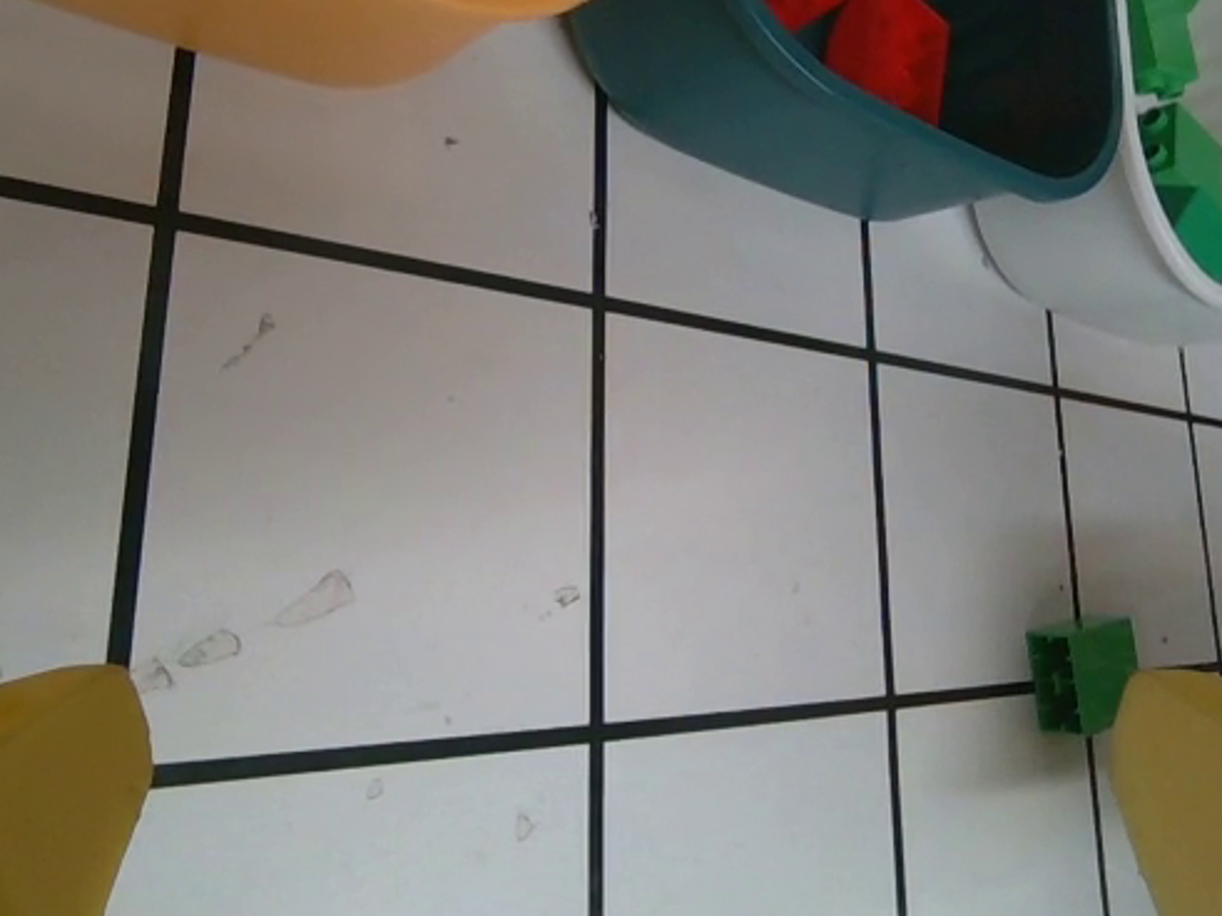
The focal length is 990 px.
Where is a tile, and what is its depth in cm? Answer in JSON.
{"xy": [374, 441], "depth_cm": 20.2}
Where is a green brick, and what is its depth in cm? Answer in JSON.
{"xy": [1081, 663], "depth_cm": 30.7}
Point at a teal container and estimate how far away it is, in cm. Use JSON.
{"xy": [683, 43], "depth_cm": 21.5}
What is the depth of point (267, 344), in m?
0.193
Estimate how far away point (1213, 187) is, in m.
0.385
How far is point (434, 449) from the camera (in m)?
0.210
